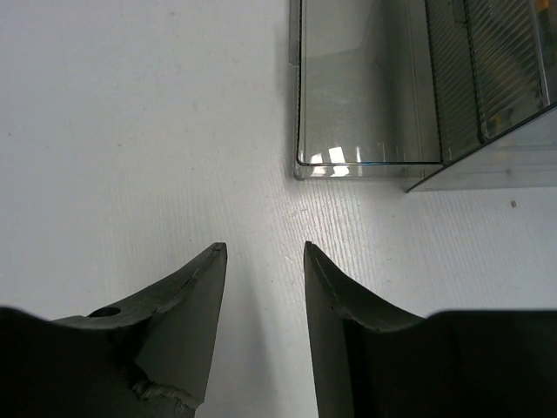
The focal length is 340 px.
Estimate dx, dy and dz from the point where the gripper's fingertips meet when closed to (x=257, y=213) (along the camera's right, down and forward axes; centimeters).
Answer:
(-1.3, -1.7, 15.3)

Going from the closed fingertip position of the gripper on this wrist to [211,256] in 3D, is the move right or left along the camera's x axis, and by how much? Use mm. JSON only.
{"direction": "left", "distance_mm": 19}

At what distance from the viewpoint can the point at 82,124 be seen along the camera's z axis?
1.028ft

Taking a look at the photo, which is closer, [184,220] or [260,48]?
[184,220]

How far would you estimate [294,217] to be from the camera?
0.30 m

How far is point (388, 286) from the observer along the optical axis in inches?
11.57

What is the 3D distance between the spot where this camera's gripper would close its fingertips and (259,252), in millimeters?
148

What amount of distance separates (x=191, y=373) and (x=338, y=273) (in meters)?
0.05

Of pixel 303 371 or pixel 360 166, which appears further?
pixel 360 166

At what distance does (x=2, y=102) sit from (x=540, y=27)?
0.41m

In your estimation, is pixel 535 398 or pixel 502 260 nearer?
pixel 535 398

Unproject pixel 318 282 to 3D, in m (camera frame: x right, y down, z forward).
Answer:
(0.012, 0.020, 0.101)

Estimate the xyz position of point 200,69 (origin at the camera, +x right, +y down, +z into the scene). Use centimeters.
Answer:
(-7.5, -13.9, 32.5)

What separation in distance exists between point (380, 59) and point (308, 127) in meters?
0.10

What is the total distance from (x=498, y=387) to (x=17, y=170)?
38.0 centimetres

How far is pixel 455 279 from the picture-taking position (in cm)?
29.7

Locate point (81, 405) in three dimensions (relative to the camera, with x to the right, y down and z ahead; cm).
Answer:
(-2.8, 2.7, 4.8)

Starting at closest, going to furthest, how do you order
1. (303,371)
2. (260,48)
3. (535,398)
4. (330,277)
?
(535,398), (330,277), (303,371), (260,48)

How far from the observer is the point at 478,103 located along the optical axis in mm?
204

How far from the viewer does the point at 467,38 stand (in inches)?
8.51

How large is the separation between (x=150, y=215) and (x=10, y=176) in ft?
0.44

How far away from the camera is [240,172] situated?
30.8 cm

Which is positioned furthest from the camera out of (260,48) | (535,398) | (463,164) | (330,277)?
(260,48)

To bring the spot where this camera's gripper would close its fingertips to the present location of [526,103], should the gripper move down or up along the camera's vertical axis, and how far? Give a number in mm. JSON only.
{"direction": "up", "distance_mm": 71}

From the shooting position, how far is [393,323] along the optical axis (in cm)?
7.0

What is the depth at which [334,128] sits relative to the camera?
0.32 meters

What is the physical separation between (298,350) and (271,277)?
6.4 centimetres
